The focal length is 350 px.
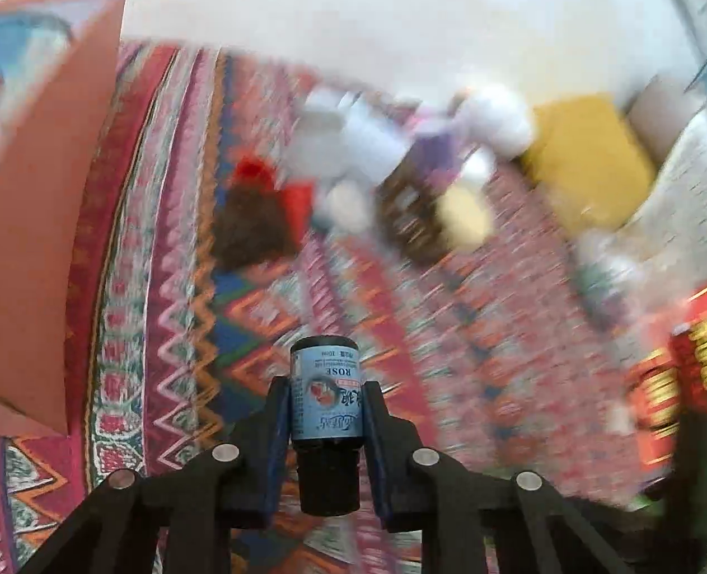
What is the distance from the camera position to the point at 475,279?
358 millimetres

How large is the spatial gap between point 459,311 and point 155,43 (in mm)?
545

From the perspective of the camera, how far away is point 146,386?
156mm

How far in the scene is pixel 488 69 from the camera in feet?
2.028

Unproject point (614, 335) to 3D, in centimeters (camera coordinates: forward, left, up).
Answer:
(48.5, -47.0, -8.0)

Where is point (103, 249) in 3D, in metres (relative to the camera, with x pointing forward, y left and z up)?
(0.181, 0.161, 0.026)

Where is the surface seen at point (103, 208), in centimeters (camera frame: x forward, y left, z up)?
(19.4, 17.5, 5.8)

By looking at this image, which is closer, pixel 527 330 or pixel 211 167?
pixel 211 167

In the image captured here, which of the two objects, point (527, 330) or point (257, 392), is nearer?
point (257, 392)

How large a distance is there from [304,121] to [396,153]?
94mm

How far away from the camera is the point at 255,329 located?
0.686ft

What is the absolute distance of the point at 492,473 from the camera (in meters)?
0.237

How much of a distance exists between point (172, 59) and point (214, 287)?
0.366 meters

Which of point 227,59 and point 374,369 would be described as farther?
point 227,59

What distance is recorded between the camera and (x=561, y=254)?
21.61 inches

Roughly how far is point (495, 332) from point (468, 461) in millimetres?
140

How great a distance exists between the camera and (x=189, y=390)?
6.59 inches

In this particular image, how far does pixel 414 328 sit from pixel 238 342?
14.2cm

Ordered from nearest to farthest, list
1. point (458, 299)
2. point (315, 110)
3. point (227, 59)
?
point (315, 110) → point (458, 299) → point (227, 59)

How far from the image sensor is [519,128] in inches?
24.85

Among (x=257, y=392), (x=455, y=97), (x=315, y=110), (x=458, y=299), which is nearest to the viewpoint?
(x=257, y=392)

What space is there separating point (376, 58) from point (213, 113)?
1.384 feet

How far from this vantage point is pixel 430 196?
35.6 cm
